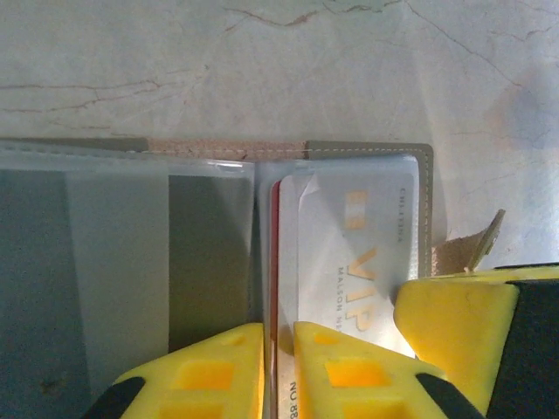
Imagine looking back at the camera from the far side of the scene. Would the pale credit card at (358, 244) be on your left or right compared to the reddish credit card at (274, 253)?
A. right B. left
B. left
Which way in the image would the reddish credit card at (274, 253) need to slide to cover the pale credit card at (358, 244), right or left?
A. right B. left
A. right
